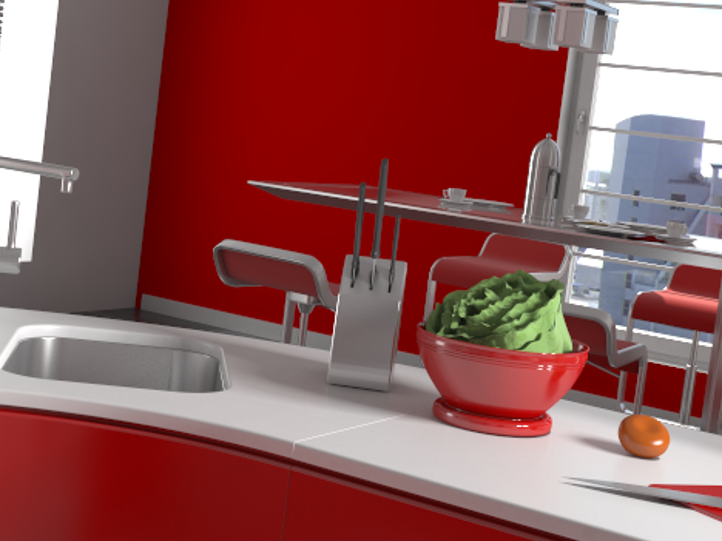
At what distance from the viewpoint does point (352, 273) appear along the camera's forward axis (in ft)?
6.51

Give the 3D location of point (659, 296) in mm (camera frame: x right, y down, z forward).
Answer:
(1108, 96, 5143)

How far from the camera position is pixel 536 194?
4.56m

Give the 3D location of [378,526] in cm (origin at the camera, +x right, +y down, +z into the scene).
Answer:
(2, 28, 154)

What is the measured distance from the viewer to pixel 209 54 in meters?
7.71

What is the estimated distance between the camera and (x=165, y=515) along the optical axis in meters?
1.66

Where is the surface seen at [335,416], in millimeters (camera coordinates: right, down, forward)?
(-33, 186, 1751)

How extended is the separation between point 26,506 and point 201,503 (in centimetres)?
22

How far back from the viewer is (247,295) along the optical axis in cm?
762

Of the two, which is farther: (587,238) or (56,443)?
(587,238)

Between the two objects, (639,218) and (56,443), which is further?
(639,218)

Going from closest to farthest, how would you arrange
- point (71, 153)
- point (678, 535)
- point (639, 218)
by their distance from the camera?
point (678, 535) < point (639, 218) < point (71, 153)

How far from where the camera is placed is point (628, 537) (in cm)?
139

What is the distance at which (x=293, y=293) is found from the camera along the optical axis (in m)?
4.17

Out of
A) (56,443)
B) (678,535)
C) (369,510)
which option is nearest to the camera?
(678,535)

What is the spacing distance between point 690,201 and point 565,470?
16.5 ft

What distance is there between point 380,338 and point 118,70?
592 cm

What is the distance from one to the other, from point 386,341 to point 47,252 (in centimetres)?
565

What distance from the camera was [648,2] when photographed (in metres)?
6.52

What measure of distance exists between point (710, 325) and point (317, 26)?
10.4ft

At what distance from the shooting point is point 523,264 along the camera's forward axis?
5680 mm

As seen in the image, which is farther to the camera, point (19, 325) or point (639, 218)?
point (639, 218)

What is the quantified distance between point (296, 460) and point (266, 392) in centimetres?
27
